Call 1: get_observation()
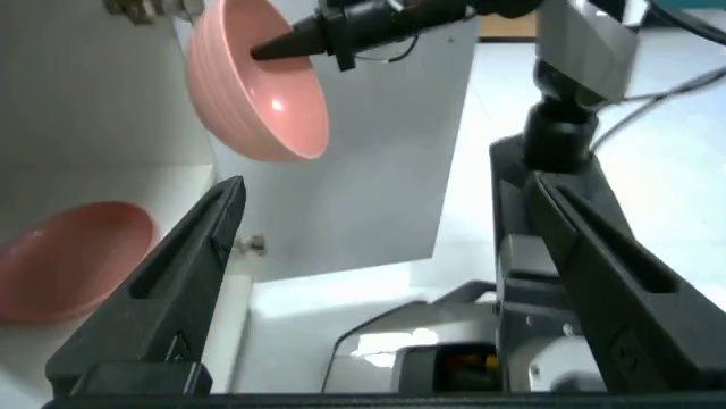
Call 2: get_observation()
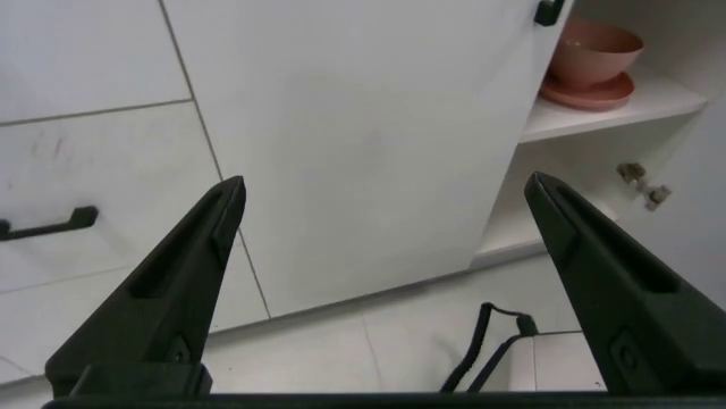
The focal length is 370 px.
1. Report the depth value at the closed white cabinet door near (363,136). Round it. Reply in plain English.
Looks like 40 centimeters.
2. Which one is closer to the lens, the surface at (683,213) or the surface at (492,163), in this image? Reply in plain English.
I'd say the surface at (492,163).
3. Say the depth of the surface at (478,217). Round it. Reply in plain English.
Approximately 59 centimeters.
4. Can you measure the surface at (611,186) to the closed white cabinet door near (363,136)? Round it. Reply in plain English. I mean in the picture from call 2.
Best guess: 64 centimeters.
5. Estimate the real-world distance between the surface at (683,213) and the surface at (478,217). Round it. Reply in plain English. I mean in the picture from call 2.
Somewhere around 40 centimeters.
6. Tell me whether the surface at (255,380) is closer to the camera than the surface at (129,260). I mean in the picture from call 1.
No
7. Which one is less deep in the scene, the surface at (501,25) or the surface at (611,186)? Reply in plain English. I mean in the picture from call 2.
The closer one is the surface at (501,25).
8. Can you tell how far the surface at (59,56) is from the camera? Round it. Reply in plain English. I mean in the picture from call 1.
Roughly 43 centimeters.
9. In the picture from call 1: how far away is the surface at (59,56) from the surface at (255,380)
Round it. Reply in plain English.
~61 centimeters
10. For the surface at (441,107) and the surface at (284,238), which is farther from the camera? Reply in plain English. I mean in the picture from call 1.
The farther one is the surface at (284,238).
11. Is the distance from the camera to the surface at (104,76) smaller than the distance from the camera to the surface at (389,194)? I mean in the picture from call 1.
Yes
